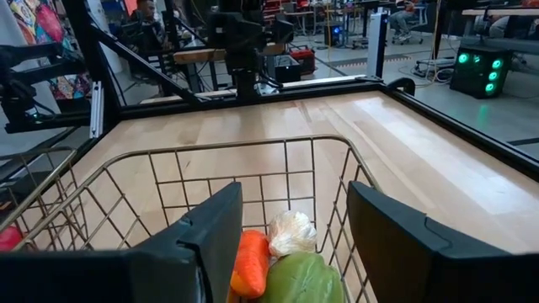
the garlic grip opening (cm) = 3.6
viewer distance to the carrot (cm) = 17.6
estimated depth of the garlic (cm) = 19.7
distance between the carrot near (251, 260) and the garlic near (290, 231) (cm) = 3.7
